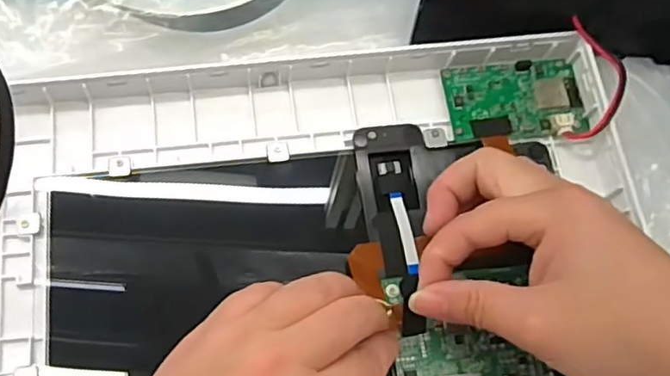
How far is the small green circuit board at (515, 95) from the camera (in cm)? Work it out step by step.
Edge pixels: (447, 108), (580, 94)
Real size ≈ 6.4 cm
Apparent size = sqrt((580 - 447)^2 + (108 - 94)^2) = 134 px
Focal length ≈ 590 px
Depth = focal length * real size / apparent size = 590 * 6.4 / 134 = 28.2 cm
